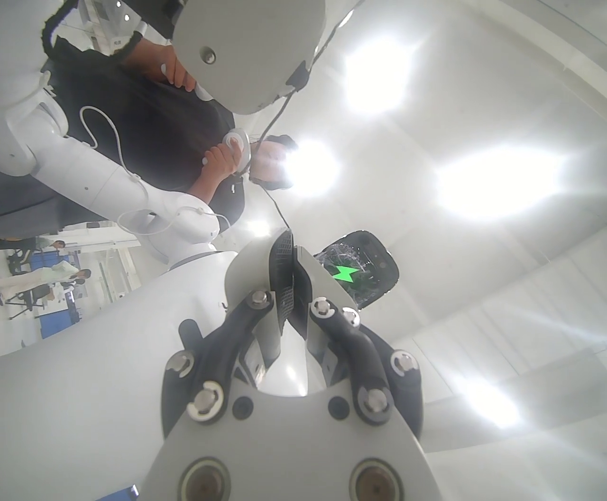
[INFO] the spot at (x=144, y=134) depth: 26 inches.
[INFO] distance from the spot at (x=144, y=134) to the spot at (x=141, y=55): 9 inches.
[INFO] the spot at (x=98, y=133) camera range: 25 inches.
